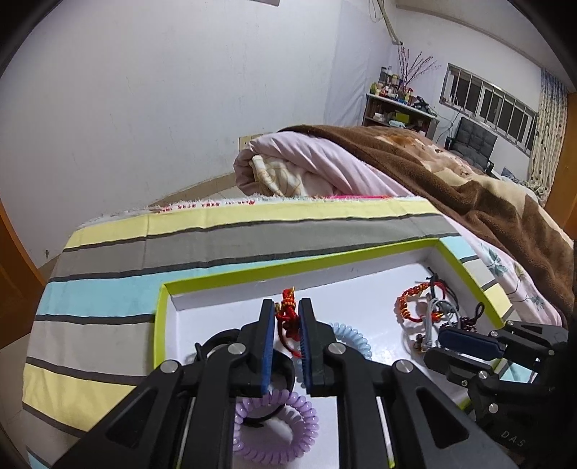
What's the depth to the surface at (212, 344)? 0.125 metres
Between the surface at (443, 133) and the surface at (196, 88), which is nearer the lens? The surface at (196, 88)
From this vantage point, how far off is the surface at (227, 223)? 0.240 metres
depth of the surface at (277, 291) 0.176 metres
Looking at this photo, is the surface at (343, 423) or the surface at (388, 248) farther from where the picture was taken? The surface at (388, 248)
